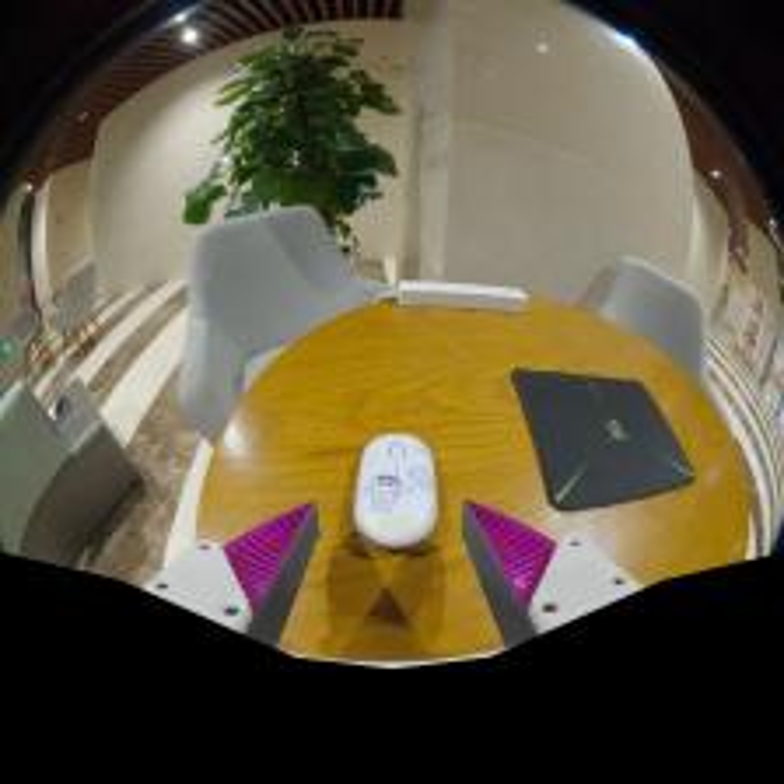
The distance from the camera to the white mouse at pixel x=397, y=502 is 20 cm.
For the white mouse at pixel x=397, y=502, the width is 6 cm.
